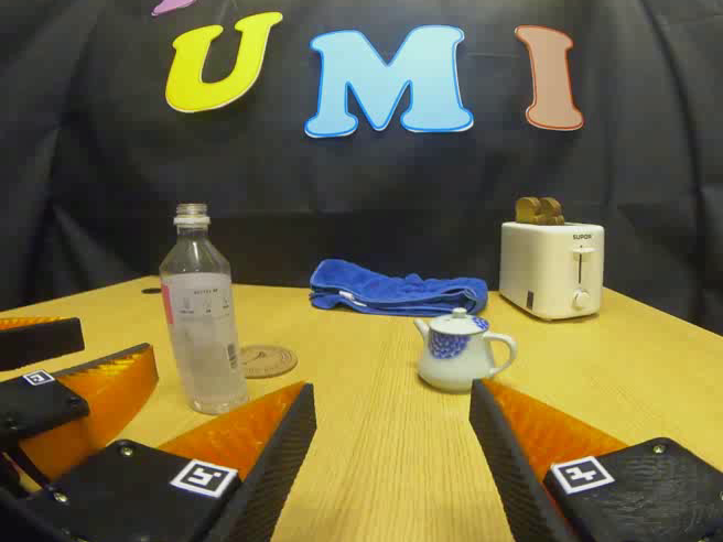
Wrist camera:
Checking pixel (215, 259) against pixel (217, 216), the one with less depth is pixel (215, 259).
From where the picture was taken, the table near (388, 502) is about 6.7 in away.
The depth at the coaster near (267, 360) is 15.2 in.
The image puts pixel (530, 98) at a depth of 24.8 in.
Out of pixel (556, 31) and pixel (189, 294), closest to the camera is pixel (189, 294).
